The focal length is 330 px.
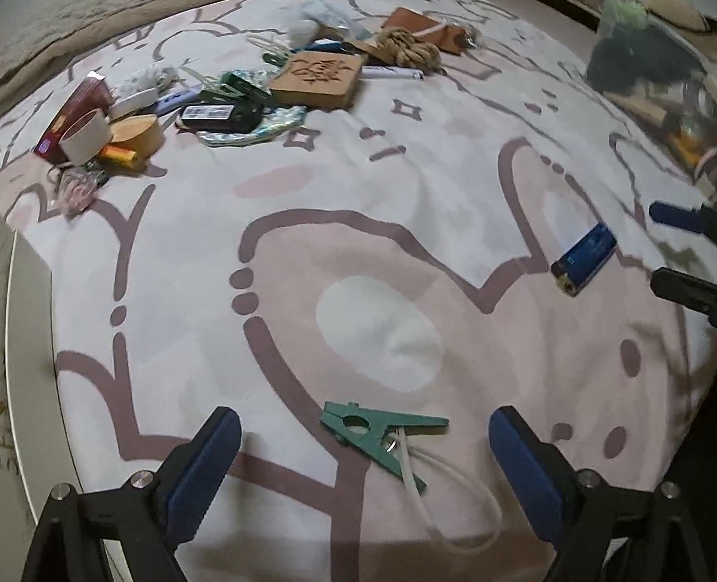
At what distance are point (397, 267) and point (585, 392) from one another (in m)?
0.122

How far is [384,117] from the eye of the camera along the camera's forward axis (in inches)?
9.17

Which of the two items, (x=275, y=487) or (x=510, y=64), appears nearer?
(x=275, y=487)

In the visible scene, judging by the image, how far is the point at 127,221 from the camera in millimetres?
177

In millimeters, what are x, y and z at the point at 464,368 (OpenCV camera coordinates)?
(48, 34, 139)

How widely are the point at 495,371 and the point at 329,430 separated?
79 millimetres

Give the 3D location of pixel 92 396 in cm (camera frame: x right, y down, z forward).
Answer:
(-13.9, 5.0, 12.2)

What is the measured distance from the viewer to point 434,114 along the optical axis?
241 millimetres

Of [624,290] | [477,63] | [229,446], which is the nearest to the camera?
[229,446]

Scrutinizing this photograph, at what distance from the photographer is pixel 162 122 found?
23.2 cm

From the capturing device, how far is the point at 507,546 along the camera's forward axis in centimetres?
10.1

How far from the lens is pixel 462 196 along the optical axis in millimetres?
193

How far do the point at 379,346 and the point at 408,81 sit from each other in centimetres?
26.4

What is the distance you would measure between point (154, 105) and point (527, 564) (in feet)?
1.410

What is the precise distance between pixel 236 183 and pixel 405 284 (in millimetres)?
124

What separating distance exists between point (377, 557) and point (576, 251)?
19.7 cm

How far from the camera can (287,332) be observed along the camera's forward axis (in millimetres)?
146

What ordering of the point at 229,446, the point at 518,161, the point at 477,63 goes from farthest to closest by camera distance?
the point at 477,63 → the point at 518,161 → the point at 229,446

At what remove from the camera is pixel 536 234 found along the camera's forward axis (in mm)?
185

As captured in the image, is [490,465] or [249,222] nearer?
[490,465]

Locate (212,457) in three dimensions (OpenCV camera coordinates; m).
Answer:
(-0.046, 0.051, 0.085)

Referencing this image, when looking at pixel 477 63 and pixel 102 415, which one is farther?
pixel 477 63

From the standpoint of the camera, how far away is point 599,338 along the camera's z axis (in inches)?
5.98
